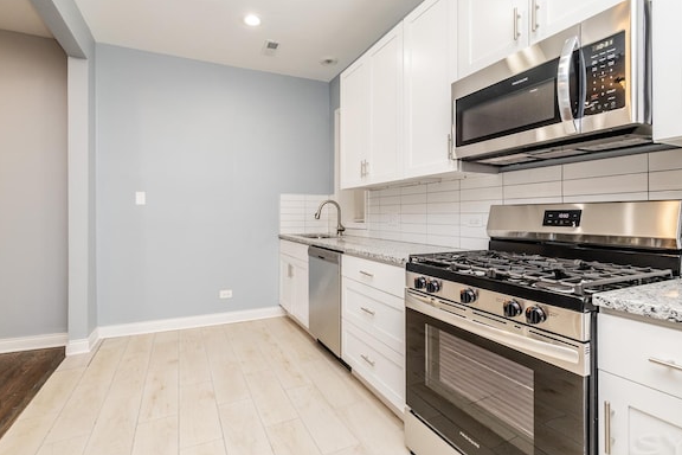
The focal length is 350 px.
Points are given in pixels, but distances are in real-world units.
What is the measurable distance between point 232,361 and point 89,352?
1211 mm

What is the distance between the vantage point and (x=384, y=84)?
93.7 inches

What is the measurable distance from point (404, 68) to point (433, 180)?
75 centimetres

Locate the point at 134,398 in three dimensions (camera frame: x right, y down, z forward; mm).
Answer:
(-1257, 1040, 2087)

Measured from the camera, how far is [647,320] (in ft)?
2.89

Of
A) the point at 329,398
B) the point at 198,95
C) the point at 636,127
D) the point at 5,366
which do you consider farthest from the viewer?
the point at 198,95

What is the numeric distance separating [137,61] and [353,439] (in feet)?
11.5

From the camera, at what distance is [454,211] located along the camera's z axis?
2.30 metres

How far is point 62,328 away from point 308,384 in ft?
7.79

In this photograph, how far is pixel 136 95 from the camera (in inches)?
124

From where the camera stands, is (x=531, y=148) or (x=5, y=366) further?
(x=5, y=366)

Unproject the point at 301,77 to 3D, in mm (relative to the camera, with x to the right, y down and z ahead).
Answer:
(-443, -1658, 3854)

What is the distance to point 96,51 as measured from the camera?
3014 mm

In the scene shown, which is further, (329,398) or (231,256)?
(231,256)

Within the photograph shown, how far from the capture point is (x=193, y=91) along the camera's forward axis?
336cm

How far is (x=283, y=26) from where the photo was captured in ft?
9.22

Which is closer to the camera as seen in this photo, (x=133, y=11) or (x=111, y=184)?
(x=133, y=11)

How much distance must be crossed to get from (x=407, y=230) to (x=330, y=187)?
150cm

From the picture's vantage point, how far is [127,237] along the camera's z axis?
3.13 m

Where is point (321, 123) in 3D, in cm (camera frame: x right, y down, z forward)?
(-23, -118, 396)

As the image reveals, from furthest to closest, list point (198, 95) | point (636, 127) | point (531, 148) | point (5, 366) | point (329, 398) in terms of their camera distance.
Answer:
1. point (198, 95)
2. point (5, 366)
3. point (329, 398)
4. point (531, 148)
5. point (636, 127)

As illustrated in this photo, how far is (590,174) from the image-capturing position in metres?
1.58

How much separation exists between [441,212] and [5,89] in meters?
3.64
